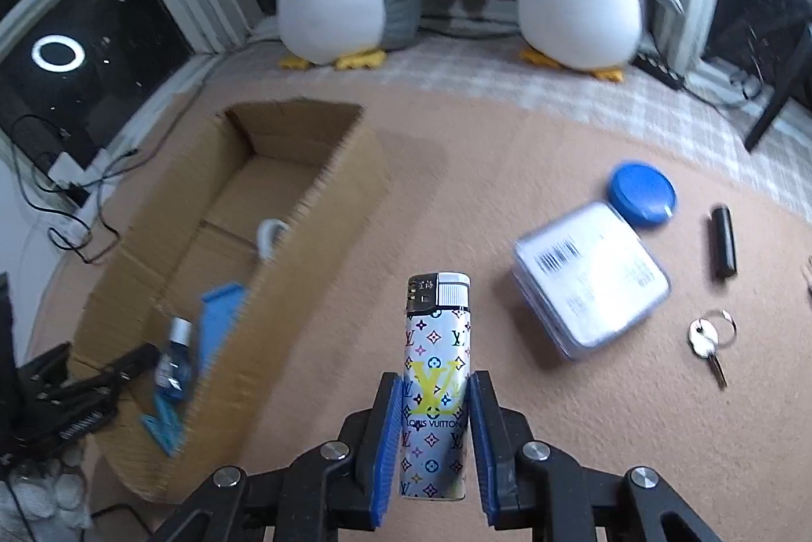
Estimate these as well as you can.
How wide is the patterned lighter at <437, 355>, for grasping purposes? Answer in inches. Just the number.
0.8
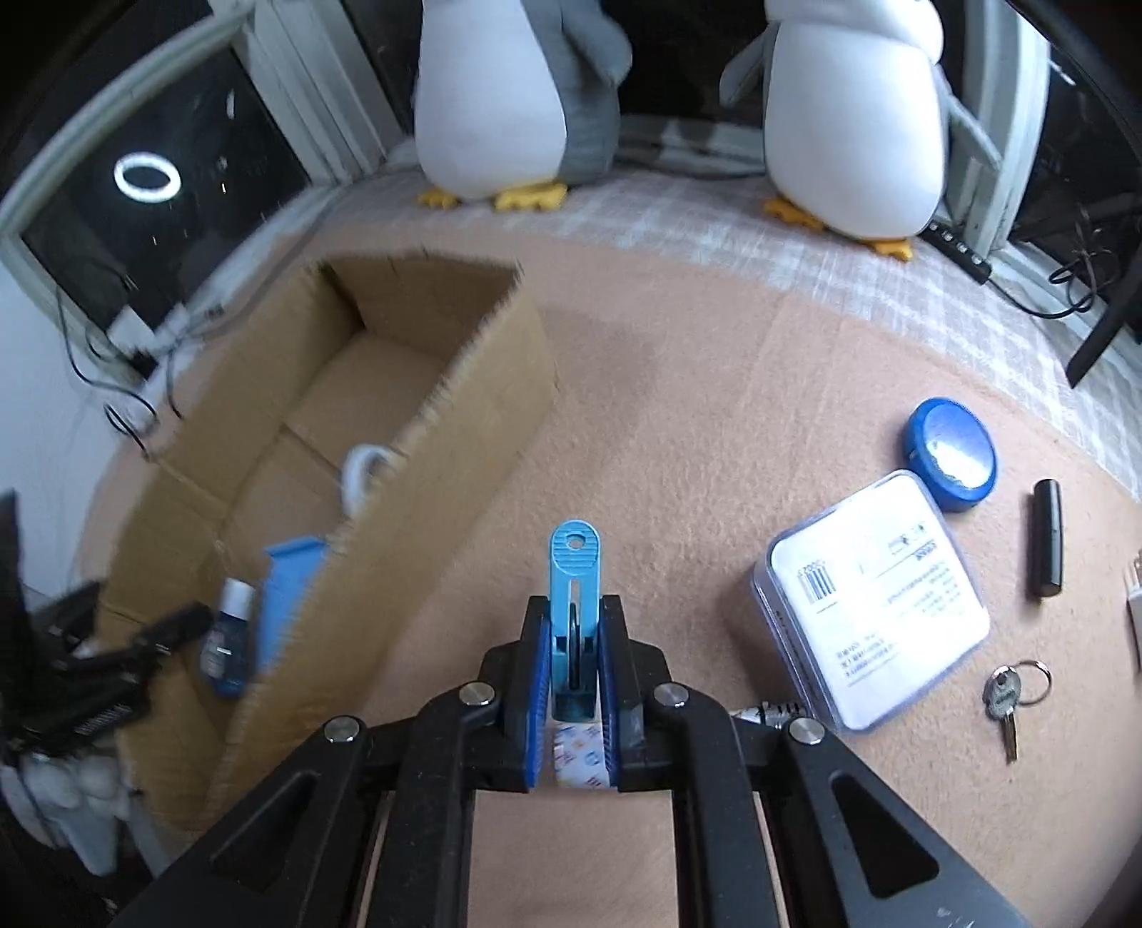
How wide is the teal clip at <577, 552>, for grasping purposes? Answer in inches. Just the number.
0.5
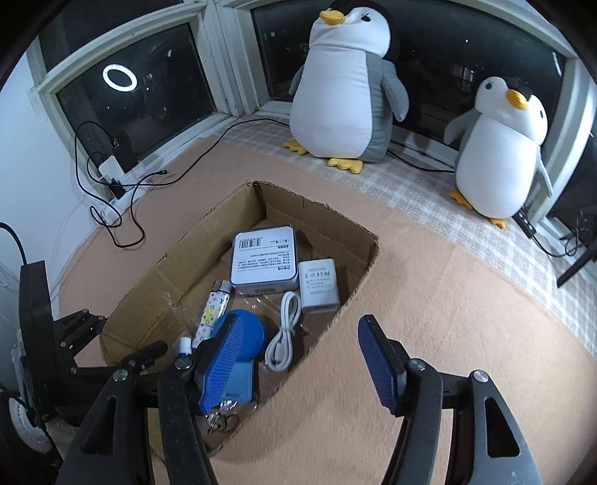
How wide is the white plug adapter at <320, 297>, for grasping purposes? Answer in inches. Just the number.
1.3
